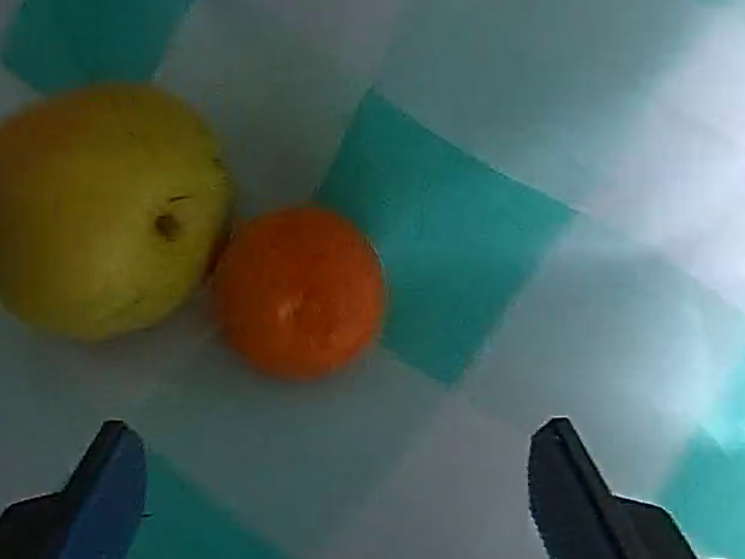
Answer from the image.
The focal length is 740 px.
Left or right: which direction should I push the yellow apple to widen its gap from the photo's centre line?
a) right b) left
b
From the camera's view, the yellow apple is on which side of the orange at (298, 290): left or right?
a) right b) left
b
